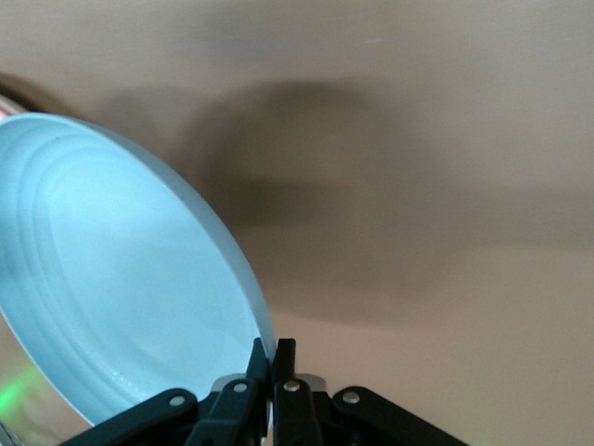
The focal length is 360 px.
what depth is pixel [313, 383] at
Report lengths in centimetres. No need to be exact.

It's about 13 centimetres away.

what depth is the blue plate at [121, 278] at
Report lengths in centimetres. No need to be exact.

It's about 20 centimetres away.

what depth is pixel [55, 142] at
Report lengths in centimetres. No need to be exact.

It's about 16 centimetres away.

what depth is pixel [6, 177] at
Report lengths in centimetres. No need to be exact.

It's about 17 centimetres away.

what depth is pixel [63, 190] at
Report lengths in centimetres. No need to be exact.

It's about 18 centimetres away.

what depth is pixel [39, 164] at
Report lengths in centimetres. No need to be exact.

It's about 17 centimetres away.

